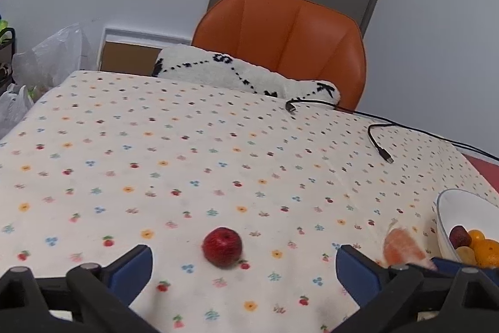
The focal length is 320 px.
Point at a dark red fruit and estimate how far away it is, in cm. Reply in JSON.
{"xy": [223, 242], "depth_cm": 19.9}
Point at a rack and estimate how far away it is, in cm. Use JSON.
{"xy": [11, 41], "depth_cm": 122.9}
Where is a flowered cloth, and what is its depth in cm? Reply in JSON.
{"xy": [114, 163], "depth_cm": 25.8}
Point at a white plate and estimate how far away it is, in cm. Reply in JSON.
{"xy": [464, 208], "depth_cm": 31.6}
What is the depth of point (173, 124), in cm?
34.0
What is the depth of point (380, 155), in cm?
43.2
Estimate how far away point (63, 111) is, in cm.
29.8
